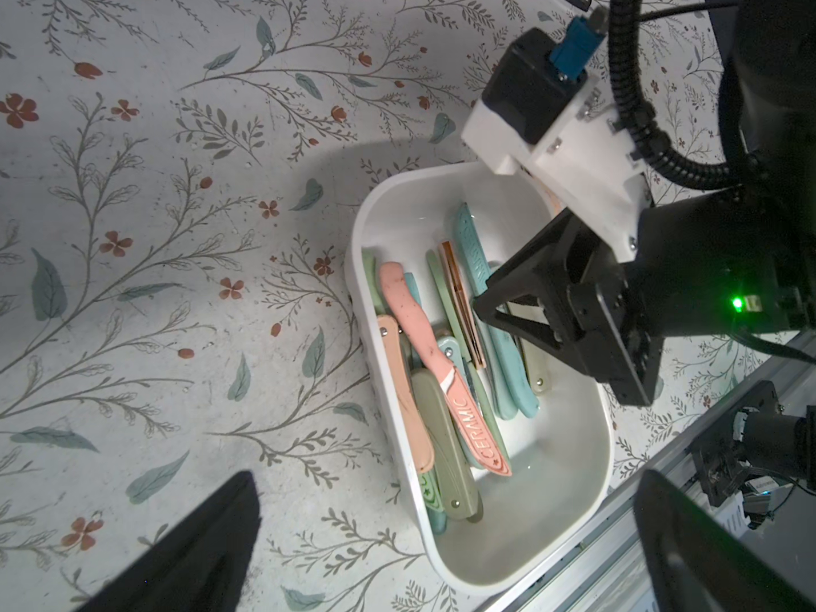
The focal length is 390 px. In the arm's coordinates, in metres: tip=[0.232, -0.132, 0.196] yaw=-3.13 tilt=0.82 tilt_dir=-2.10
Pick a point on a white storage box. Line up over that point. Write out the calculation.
White storage box: pixel (538, 504)
Where the gripper would land: (310, 408)
Error right in the image ~ 0.167 m
Error up in the image ~ -0.072 m
Image right, in the arm's axes = (cos(yaw), sin(yaw)) = (cos(-3.13), sin(-3.13)) = (-1.000, -0.012)
Image up, in the arm's axes = (-sin(yaw), cos(yaw)) = (0.012, -1.000)
Move = error right * image right + error up * image up = 0.167 * (-1.000, -0.012) + (-0.072) * (0.012, -1.000) = (-0.168, 0.070) m
Goal = tip + move = (0.232, -0.132) + (-0.168, 0.070) = (0.064, -0.062) m
Length of the move = sqrt((-0.168)**2 + 0.070**2) = 0.182 m
Lined up already (within 0.02 m)? 0.182 >= 0.02, so no
